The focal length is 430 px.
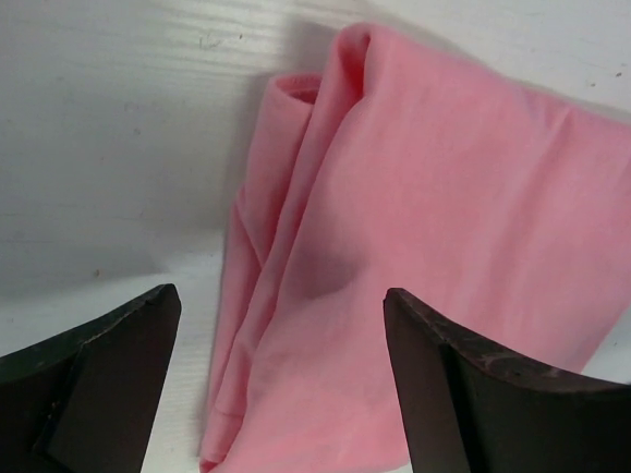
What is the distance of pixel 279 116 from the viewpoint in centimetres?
14.4

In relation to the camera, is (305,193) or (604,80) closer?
(305,193)

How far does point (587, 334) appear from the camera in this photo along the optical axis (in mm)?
276

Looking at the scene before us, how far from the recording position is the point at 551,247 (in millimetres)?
223

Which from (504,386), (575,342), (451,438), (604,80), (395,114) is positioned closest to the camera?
(504,386)

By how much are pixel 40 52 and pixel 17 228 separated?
56mm

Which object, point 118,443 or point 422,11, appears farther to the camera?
point 422,11

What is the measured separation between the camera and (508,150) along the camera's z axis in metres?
0.180

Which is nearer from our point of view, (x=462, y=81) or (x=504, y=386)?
(x=504, y=386)

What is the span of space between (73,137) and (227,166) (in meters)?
0.050

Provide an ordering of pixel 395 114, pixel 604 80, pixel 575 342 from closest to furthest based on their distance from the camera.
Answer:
pixel 395 114 → pixel 604 80 → pixel 575 342

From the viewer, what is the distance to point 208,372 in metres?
0.191

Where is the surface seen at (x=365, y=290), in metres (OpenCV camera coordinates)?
(0.019, 0.021, 0.168)

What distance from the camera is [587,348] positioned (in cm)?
28.5

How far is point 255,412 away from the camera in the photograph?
17.2 cm

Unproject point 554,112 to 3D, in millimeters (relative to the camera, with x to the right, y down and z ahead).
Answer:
(101, -52, 187)

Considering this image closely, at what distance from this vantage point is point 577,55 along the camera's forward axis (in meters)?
0.193

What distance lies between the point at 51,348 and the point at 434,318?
9.1 centimetres

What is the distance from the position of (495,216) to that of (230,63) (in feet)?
0.423

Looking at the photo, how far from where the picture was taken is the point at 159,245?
156 mm

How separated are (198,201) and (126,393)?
7.3cm

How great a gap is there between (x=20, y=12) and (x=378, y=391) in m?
0.190

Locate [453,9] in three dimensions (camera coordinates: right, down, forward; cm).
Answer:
(5.1, -8.4, 16.2)
